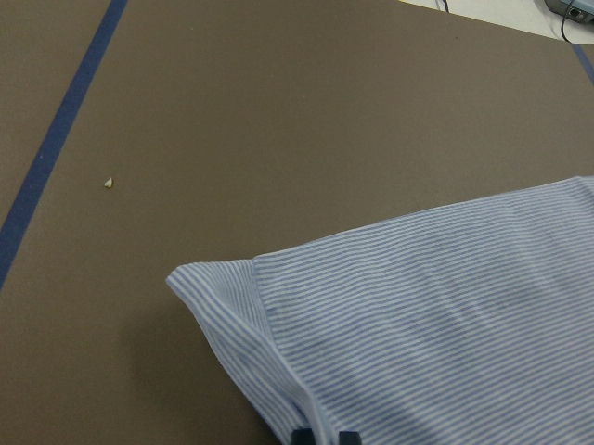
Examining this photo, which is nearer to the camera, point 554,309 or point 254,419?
point 254,419

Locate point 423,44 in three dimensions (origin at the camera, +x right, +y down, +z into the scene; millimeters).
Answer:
(103, -148, 354)

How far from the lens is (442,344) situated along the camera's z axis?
0.20 m

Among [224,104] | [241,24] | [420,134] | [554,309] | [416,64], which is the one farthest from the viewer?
[416,64]

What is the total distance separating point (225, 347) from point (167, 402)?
0.03 m

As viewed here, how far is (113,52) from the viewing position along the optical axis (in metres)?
0.27

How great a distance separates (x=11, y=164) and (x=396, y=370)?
207 mm

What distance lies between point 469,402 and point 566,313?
0.280 feet

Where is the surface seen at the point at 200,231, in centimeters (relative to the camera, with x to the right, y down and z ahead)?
(-4.8, 0.3, 21.2)

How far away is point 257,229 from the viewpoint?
22.0cm

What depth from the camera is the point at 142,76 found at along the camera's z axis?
0.26 meters

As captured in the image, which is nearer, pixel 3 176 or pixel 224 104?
pixel 3 176

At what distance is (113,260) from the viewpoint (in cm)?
19.4

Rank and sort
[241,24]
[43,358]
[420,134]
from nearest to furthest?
[43,358] < [420,134] < [241,24]

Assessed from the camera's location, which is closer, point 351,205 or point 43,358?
point 43,358

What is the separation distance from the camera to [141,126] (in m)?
0.24

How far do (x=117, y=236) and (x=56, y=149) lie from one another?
6.2 centimetres

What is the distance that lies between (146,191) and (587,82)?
0.39m

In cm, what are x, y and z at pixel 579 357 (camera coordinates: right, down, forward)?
(14.2, 6.7, 21.7)

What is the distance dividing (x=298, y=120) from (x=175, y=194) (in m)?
0.09

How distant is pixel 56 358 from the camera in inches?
6.57

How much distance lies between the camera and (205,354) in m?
0.18

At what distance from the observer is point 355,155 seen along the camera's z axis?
265mm
